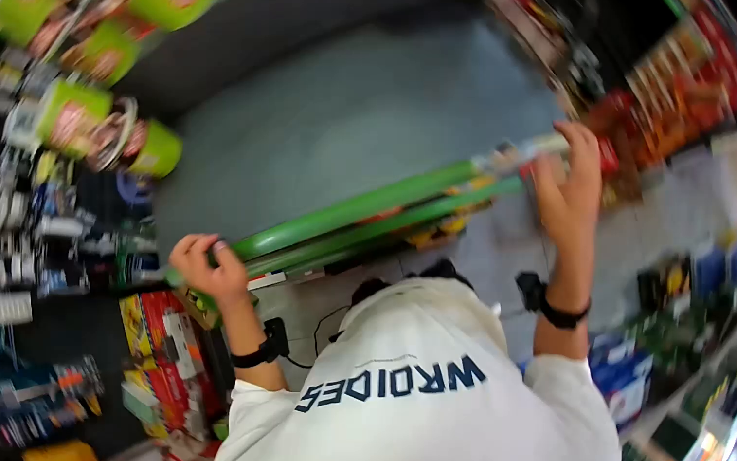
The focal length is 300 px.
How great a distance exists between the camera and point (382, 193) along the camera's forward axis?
0.41 metres

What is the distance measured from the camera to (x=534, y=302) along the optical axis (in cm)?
37.6

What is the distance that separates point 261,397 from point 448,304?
0.33 meters

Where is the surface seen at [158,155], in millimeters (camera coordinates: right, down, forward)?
(-329, -126, 381)

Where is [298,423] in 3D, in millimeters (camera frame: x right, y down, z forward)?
(-69, 201, 259)

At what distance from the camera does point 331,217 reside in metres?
0.41

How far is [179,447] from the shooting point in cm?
100.7

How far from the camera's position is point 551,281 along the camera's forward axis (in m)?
0.34

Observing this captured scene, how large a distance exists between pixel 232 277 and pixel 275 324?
0.15m

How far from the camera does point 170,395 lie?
105.2cm

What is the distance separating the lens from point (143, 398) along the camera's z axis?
0.94m

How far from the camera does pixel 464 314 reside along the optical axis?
1.425 feet

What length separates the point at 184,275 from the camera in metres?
0.36

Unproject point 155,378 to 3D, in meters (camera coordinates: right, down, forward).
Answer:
(-1.027, 0.721, 1.051)
